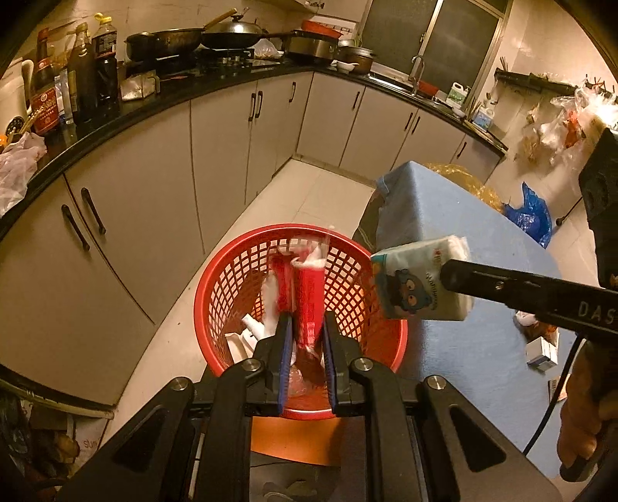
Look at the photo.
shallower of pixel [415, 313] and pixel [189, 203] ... Pixel [415, 313]
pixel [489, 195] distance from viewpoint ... 32 in
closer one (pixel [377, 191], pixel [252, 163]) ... Pixel [377, 191]
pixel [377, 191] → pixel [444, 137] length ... 44 in
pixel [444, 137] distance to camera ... 49 in
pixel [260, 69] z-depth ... 29 in
